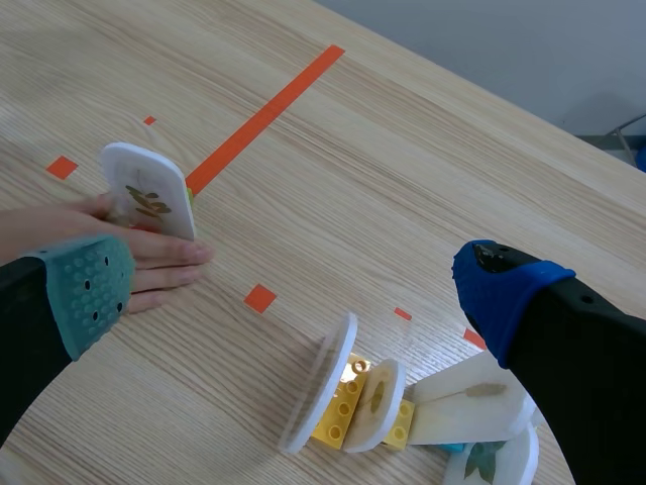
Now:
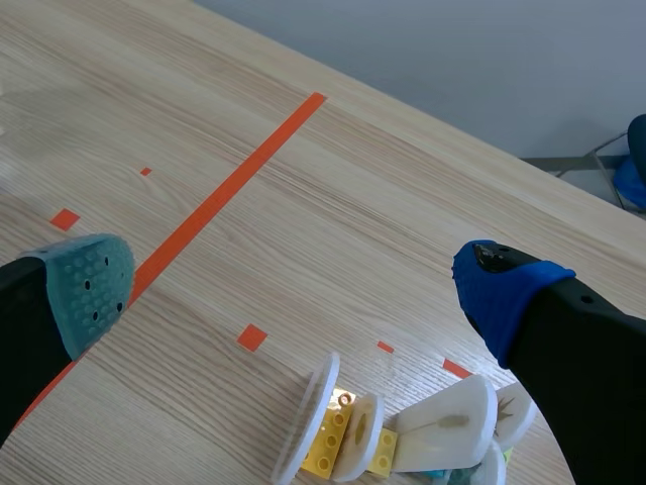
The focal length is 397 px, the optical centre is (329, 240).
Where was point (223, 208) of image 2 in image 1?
[232, 162]
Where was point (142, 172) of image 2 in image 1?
[146, 121]
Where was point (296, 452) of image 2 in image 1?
[306, 419]
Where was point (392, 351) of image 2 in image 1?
[409, 318]
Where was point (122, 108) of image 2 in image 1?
[126, 54]
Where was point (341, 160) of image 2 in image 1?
[359, 116]
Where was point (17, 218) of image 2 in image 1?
[12, 165]
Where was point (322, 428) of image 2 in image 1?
[334, 396]
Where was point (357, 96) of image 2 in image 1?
[378, 50]
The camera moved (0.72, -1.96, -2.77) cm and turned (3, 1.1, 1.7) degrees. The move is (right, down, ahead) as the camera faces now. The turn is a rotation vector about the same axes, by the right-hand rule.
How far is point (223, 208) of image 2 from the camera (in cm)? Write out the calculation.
Same point in image 1: (232, 162)
Lens distortion: small
With the camera's turn undone = (232, 162) rotated by (-3, -1.1, -1.7) degrees = (223, 186)
Parallax in y = 186 − 208 = -22 px
Pixels from centre = 186 − 240 = -54 px
Depth = (focal length × move down − pixels from centre × move ahead) / parallax = (397 × (-1.96) − (-54) × (-2.77)) / (-22) = (-778.12 − 149.58) / (-22) = -927.7 / (-22) = 42.2 cm
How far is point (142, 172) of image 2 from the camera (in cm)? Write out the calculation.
Same point in image 1: (146, 121)
Lens distortion: small
With the camera's turn undone = (146, 121) rotated by (-3, -1.1, -1.7) degrees = (136, 148)
Parallax in y = 148 − 172 = -24 px
Pixels from centre = 148 − 240 = -92 px
Depth = (focal length × move down − pixels from centre × move ahead) / parallax = (397 × (-1.96) − (-92) × (-2.77)) / (-24) = (-778.12 − 254.84) / (-24) = -1032.96 / (-24) = 43.0 cm
